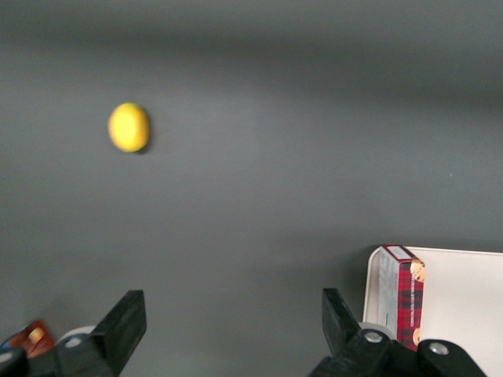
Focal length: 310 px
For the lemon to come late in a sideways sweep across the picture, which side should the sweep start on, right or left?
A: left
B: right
B

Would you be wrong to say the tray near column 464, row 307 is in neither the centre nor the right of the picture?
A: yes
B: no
A

